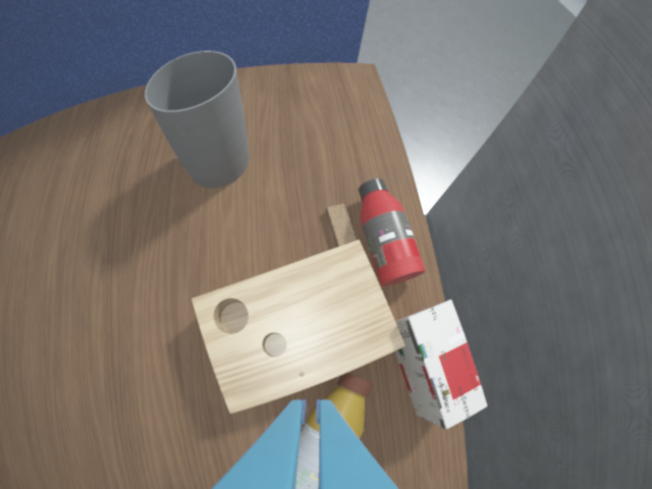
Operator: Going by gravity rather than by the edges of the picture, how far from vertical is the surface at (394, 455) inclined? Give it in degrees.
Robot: 90
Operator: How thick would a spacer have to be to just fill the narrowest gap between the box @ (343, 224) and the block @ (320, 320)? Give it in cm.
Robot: 0.5
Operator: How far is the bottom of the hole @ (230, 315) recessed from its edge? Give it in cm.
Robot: 2.4
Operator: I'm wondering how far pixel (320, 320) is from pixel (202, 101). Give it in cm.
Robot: 26.2
